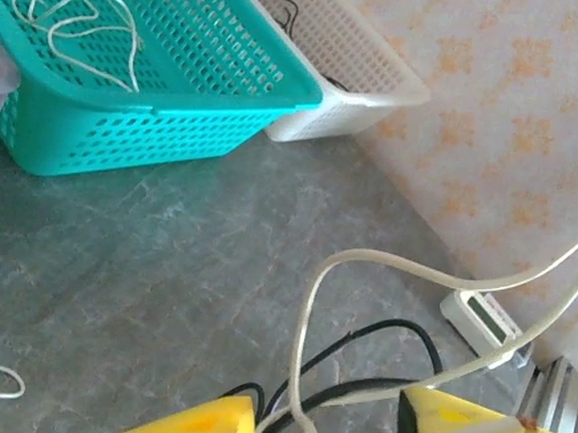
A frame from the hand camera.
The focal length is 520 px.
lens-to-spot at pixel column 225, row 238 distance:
43.1 centimeters
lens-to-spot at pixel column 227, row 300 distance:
38.8 centimeters
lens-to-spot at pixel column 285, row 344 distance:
39.4 centimeters
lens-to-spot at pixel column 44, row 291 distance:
31.1 centimeters
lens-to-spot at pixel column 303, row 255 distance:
47.6 centimeters
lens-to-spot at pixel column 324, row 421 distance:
36.9 centimeters
